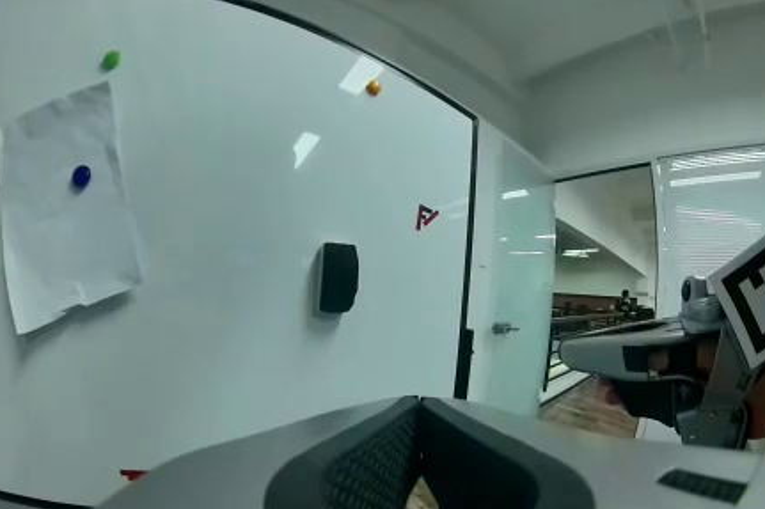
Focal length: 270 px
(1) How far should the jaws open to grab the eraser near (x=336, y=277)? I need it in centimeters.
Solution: 7.2cm.
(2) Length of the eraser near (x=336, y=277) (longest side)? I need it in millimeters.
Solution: 115mm.
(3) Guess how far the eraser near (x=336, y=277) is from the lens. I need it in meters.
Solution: 0.416m.
